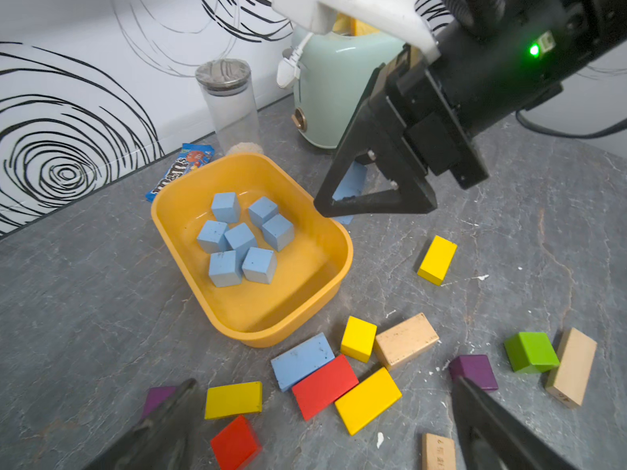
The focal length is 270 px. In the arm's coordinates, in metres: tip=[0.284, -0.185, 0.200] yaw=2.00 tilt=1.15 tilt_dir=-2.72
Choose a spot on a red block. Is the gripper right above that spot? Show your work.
Red block: at (332, 381)
Going straight down, the gripper lands at: (323, 432)
Offset right in the image ≈ 0.009 m
Offset up in the image ≈ 0.037 m
Image right, in the arm's axes = (cos(yaw), sin(yaw)) = (cos(2.00), sin(2.00)) = (-0.416, 0.909)
Image up, in the arm's axes = (-sin(yaw), cos(yaw)) = (-0.909, -0.416)
Move = offset right × image right + offset up × image up = 0.009 × (-0.416, 0.909) + 0.037 × (-0.909, -0.416) = (-0.037, -0.007) m
Goal = tip + move = (0.284, -0.185) + (-0.037, -0.007) = (0.247, -0.192) m
Length of the move = √((-0.037)² + (-0.007)²) = 0.038 m
Lined up (within 0.02 m)? 0.038 ≥ 0.02, so no
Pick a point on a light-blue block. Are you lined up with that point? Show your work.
Light-blue block: at (295, 364)
Going straight down, the gripper lands at: (323, 432)
Offset right in the image ≈ -0.028 m
Offset up in the image ≈ 0.051 m
Image right, in the arm's axes = (cos(yaw), sin(yaw)) = (cos(2.00), sin(2.00)) = (-0.416, 0.909)
Image up, in the arm's axes = (-sin(yaw), cos(yaw)) = (-0.909, -0.416)
Move = offset right × image right + offset up × image up = -0.028 × (-0.416, 0.909) + 0.051 × (-0.909, -0.416) = (-0.035, -0.047) m
Goal = tip + move = (0.284, -0.185) + (-0.035, -0.047) = (0.249, -0.232) m
Length of the move = √((-0.035)² + (-0.047)²) = 0.059 m
Lined up (within 0.02 m)? 0.059 ≥ 0.02, so no
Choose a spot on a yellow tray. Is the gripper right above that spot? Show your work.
Yellow tray: at (255, 313)
Going straight down, the gripper lands at: (323, 432)
Offset right in the image ≈ -0.080 m
Offset up in the image ≈ 0.107 m
Image right, in the arm's axes = (cos(yaw), sin(yaw)) = (cos(2.00), sin(2.00)) = (-0.416, 0.909)
Image up, in the arm's axes = (-sin(yaw), cos(yaw)) = (-0.909, -0.416)
Move = offset right × image right + offset up × image up = -0.080 × (-0.416, 0.909) + 0.107 × (-0.909, -0.416) = (-0.064, -0.117) m
Goal = tip + move = (0.284, -0.185) + (-0.064, -0.117) = (0.220, -0.302) m
Length of the move = √((-0.064)² + (-0.117)²) = 0.133 m
Lined up (within 0.02 m)? 0.133 ≥ 0.02, so no
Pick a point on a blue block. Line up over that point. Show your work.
Blue block: at (276, 229)
Going straight down, the gripper lands at: (323, 432)
Offset right in the image ≈ -0.061 m
Offset up in the image ≈ 0.200 m
Image right, in the arm's axes = (cos(yaw), sin(yaw)) = (cos(2.00), sin(2.00)) = (-0.416, 0.909)
Image up, in the arm's axes = (-sin(yaw), cos(yaw)) = (-0.909, -0.416)
Move = offset right × image right + offset up × image up = -0.061 × (-0.416, 0.909) + 0.200 × (-0.909, -0.416) = (-0.156, -0.139) m
Goal = tip + move = (0.284, -0.185) + (-0.156, -0.139) = (0.128, -0.324) m
Length of the move = √((-0.156)² + (-0.139)²) = 0.209 m
Already lined up (within 0.02 m)? 0.209 ≥ 0.02, so no
